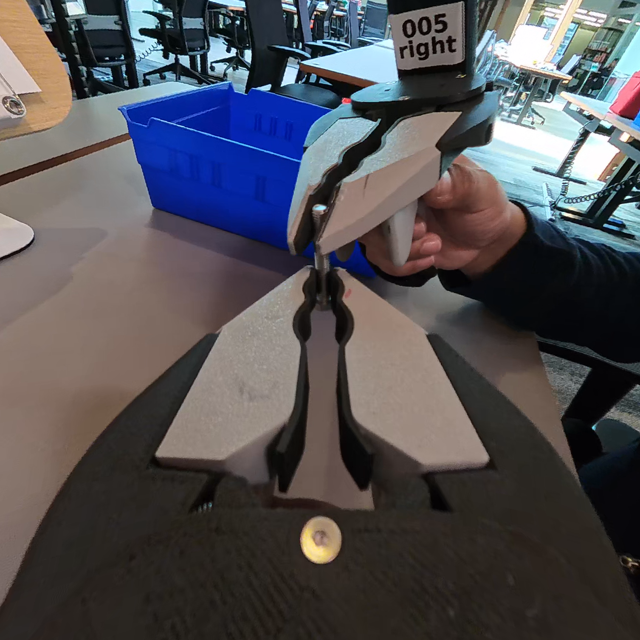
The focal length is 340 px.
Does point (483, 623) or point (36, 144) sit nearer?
point (483, 623)

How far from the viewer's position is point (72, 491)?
62 millimetres

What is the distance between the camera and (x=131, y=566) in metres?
0.049

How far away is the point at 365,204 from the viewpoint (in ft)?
0.393

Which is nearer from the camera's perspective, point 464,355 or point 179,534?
point 179,534

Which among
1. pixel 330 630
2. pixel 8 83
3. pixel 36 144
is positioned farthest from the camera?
pixel 36 144

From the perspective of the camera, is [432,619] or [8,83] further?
[8,83]

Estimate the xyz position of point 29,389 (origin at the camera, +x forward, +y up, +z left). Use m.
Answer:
(0.217, -0.041, 0.179)

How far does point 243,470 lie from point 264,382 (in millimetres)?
20

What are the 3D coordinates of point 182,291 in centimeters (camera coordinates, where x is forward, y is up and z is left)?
(29.9, 2.7, 11.9)

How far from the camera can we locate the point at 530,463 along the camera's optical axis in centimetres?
6.5

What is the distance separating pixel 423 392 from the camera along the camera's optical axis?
7.9cm

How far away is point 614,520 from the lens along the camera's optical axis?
300 mm

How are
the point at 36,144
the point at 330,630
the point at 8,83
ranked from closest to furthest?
1. the point at 330,630
2. the point at 8,83
3. the point at 36,144

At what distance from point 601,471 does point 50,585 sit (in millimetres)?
449

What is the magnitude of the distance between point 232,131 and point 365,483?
0.497 meters

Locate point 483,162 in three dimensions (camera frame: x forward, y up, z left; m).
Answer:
(3.458, 1.661, -1.719)

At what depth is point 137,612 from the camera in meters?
0.046

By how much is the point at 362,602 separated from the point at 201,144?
1.139 feet

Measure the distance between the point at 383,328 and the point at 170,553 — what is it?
6.9cm

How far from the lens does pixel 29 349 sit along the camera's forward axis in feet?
0.772

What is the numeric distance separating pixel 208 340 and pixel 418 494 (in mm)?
63

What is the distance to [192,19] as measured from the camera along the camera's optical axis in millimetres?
3067
